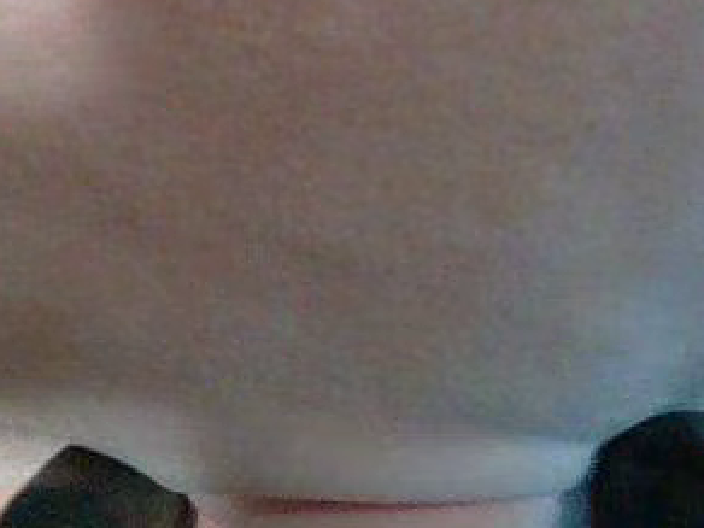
Question: How far does the spot at pixel (119, 425) lie from the point of view of this shot?
1. 8.5 cm
2. 4.9 cm
Answer: 1

Question: how far away is the spot at pixel (59, 25) from the spot at pixel (119, 425)
1. 6.4 cm
2. 3.6 cm
3. 11.6 cm
Answer: 2

Question: How far does the camera sit from the spot at pixel (218, 162)?
1. 28.2 cm
2. 6.8 cm
3. 57.4 cm
4. 13.8 cm
Answer: 2

Question: Is the spot at pixel (427, 107) less than 3.1 cm away from where the picture was taken?
1. Yes
2. No
Answer: 2

Question: Estimate how far from the lens the spot at pixel (685, 182) is.
1. 7.2 cm
2. 4.4 cm
3. 2.6 cm
4. 1.6 cm
Answer: 1

Question: Tell me: the spot at pixel (59, 25) or the spot at pixel (290, 507), which is nearer the camera?
1. the spot at pixel (290, 507)
2. the spot at pixel (59, 25)
Answer: 2

